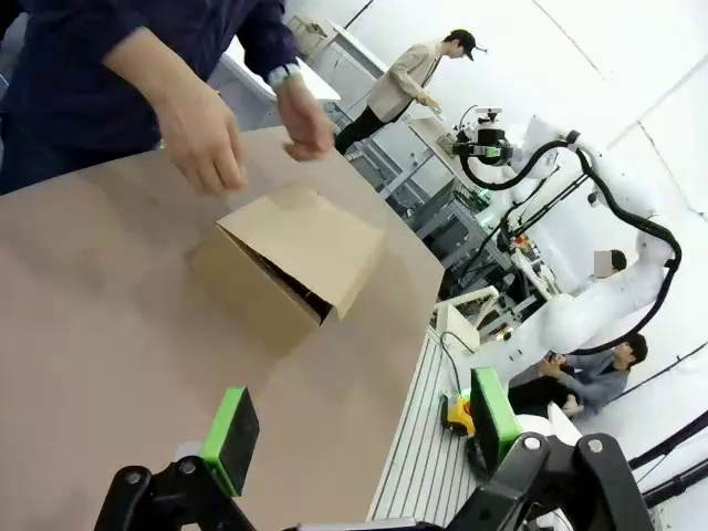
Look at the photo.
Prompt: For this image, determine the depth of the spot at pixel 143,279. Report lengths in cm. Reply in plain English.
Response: The z-distance from the camera to the spot at pixel 143,279 is 43.9 cm.

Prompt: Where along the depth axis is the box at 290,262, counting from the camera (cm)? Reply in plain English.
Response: Looking through the camera, the box at 290,262 is about 50.0 cm away.

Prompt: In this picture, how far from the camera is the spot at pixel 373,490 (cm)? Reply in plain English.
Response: Measured from the camera, the spot at pixel 373,490 is 48.8 cm away.

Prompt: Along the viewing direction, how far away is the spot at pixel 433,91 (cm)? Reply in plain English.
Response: The spot at pixel 433,91 appears at a camera distance of 385.5 cm.

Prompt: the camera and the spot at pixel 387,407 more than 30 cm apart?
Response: yes

